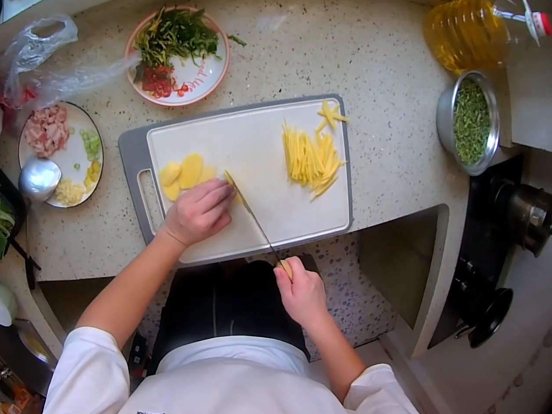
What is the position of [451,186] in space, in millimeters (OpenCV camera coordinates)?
(508, -44, 650)

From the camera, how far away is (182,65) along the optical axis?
40.2cm

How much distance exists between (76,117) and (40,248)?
333 millimetres

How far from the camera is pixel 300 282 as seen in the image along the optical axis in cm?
44.3

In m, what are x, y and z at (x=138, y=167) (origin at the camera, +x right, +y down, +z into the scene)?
(-0.245, -0.070, 0.435)

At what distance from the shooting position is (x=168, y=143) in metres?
0.438

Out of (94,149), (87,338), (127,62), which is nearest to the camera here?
(87,338)

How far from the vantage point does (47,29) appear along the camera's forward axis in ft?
0.856

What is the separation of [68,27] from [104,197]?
331mm

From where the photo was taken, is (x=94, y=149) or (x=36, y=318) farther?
(x=36, y=318)

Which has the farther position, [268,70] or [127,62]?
[268,70]

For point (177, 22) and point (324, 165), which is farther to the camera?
point (324, 165)

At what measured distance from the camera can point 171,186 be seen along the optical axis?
0.460 meters

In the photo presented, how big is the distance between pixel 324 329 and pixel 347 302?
1444 millimetres

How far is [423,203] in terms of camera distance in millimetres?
631

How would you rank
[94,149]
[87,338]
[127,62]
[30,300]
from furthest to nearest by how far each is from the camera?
[30,300], [94,149], [127,62], [87,338]

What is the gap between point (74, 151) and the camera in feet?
1.302

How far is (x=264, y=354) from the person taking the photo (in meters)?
0.513

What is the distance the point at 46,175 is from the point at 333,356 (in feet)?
2.238

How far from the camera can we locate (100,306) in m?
0.313

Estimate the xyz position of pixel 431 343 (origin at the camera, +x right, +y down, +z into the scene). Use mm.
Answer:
(698, 587, 907)

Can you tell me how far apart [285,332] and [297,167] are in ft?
1.237

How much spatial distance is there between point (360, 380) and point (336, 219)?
1.075 feet
